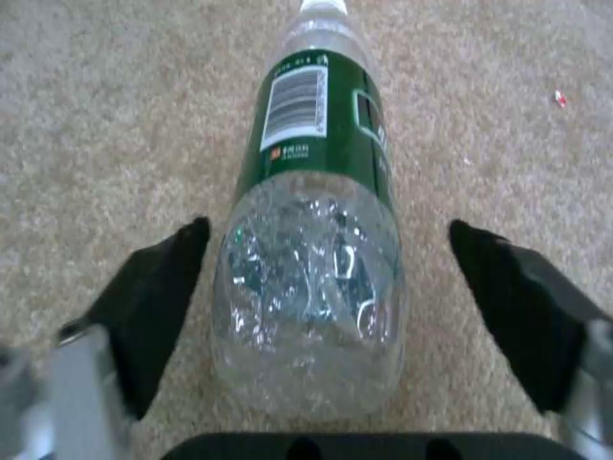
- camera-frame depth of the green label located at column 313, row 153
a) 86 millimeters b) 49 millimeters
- a
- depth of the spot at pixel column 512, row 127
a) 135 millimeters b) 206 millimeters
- b
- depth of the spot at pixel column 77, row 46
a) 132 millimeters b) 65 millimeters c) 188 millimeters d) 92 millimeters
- c
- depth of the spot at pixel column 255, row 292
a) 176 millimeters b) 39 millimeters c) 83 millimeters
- c
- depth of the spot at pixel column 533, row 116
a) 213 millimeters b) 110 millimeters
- a
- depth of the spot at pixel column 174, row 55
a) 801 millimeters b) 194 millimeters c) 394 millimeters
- b
